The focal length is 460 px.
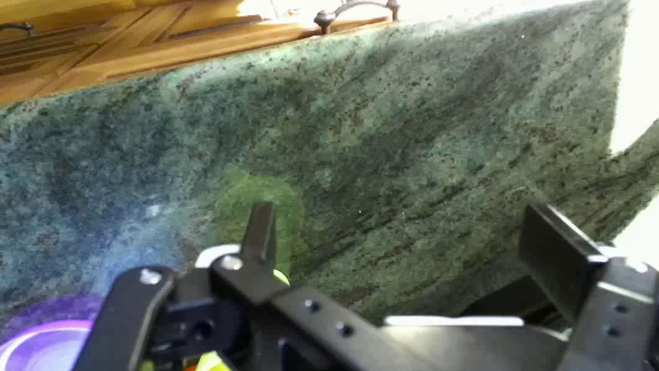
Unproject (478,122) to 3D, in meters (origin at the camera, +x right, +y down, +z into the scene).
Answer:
(0.133, -0.057, 0.414)

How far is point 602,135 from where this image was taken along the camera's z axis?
0.44m

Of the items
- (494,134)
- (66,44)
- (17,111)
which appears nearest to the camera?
(17,111)

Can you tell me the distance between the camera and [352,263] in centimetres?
46.6

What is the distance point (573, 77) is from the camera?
0.41 metres

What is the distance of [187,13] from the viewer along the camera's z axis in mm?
638

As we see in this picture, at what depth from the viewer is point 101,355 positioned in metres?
0.08

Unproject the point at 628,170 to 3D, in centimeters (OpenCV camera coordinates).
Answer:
(29.9, -1.5, 46.9)

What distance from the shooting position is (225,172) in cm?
39.4

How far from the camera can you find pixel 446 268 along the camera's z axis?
492 mm

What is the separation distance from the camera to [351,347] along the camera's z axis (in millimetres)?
80

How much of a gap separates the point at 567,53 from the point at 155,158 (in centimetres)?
36.3

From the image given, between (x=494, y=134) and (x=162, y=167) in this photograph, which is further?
(x=494, y=134)

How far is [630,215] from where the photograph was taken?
497mm

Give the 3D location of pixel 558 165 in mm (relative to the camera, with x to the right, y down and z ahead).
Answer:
(222, -19, 451)

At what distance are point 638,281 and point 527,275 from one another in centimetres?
45.7

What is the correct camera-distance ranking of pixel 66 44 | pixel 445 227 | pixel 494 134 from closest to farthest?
pixel 494 134, pixel 445 227, pixel 66 44

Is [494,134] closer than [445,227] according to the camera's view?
Yes

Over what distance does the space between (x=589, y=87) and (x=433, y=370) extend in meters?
0.42

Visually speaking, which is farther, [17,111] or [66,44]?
[66,44]

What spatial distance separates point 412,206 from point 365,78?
0.14m

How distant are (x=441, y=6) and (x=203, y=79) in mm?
206

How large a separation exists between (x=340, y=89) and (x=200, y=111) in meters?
0.12
